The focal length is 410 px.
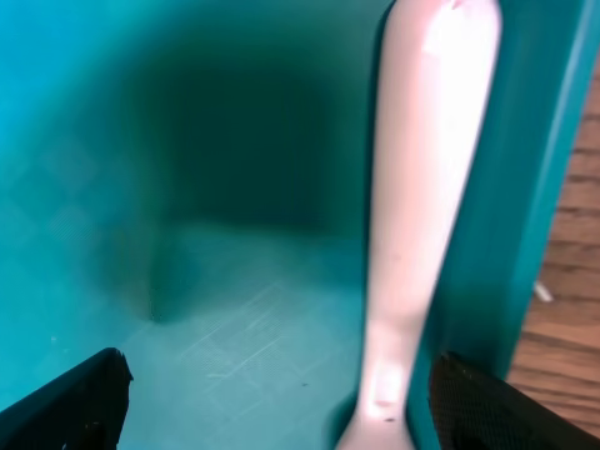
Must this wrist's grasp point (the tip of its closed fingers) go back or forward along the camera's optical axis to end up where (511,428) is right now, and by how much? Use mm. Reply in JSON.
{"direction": "back", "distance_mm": 29}

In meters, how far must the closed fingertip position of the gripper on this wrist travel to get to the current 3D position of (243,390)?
0.03

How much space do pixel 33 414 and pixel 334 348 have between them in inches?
2.77

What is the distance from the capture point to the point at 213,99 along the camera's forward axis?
0.09m

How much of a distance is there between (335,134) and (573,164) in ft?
0.18

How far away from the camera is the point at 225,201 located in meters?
0.10

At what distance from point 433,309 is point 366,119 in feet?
0.16

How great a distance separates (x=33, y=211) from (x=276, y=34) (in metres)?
0.08

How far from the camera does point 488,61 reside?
0.08 meters

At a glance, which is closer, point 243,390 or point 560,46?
point 560,46

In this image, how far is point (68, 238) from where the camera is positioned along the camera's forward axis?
4.04 inches

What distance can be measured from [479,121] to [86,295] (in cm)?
10.6

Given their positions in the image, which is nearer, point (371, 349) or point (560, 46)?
point (560, 46)

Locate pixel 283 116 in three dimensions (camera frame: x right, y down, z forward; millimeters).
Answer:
(-4, -25, 92)

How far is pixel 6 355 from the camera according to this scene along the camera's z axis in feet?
0.37

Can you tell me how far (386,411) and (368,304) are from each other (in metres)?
0.03

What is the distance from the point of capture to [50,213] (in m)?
0.10

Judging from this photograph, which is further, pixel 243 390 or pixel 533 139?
pixel 243 390

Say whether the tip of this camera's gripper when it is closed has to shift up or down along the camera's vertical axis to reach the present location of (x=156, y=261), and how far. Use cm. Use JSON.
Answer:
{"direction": "up", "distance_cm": 2.5}

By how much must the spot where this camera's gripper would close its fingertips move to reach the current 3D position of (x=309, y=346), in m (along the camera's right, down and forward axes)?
(0.008, -0.002, 0.014)

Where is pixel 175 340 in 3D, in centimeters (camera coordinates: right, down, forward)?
(-3.4, 3.2, 11.0)

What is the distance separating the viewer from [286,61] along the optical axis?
0.09m

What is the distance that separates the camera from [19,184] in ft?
0.32

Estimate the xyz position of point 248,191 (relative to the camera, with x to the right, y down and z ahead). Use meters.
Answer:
(-0.013, -0.008, 0.098)

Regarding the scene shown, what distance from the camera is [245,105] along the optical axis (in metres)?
0.09
